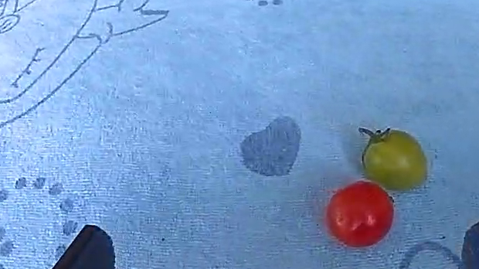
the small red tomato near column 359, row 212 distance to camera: 7.6 in
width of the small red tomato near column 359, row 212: 1.1 in
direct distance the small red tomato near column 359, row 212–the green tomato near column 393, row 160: 1.3 in
